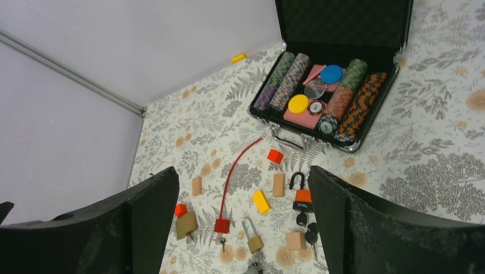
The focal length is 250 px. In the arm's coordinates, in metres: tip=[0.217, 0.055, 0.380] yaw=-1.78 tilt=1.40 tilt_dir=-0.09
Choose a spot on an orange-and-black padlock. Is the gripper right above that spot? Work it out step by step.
Orange-and-black padlock: at (302, 197)
Where the gripper would land: (368, 234)
Offset right in the picture ≈ -0.103 m
Offset up in the picture ≈ 0.077 m
Picture right, in the arm's axes = (cos(yaw), sin(yaw)) = (cos(-1.78), sin(-1.78)) = (-0.208, -0.978)
Picture up, in the arm's axes = (-sin(yaw), cos(yaw)) = (0.978, -0.208)
Move = offset right × picture right + offset up × picture up = -0.103 × (-0.208, -0.978) + 0.077 × (0.978, -0.208) = (0.097, 0.085) m
New position = tip + move = (0.217, 0.055) + (0.097, 0.085) = (0.314, 0.140) m
Distance to move = √(0.097² + 0.085²) = 0.129 m
Lined up (within 0.02 m)? 0.129 ≥ 0.02, so no
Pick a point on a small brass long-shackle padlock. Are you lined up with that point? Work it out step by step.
Small brass long-shackle padlock: at (254, 242)
Where the gripper would land: (368, 234)
Offset right in the picture ≈ -0.225 m
Offset up in the picture ≈ -0.002 m
Picture right, in the arm's axes = (cos(yaw), sin(yaw)) = (cos(-1.78), sin(-1.78)) = (-0.208, -0.978)
Picture up, in the arm's axes = (-sin(yaw), cos(yaw)) = (0.978, -0.208)
Move = offset right × picture right + offset up × picture up = -0.225 × (-0.208, -0.978) + (-0.002) × (0.978, -0.208) = (0.045, 0.220) m
New position = tip + move = (0.217, 0.055) + (0.045, 0.220) = (0.262, 0.275) m
Distance to move = √(0.045² + 0.220²) = 0.225 m
Lined up (within 0.02 m)? 0.225 ≥ 0.02, so no
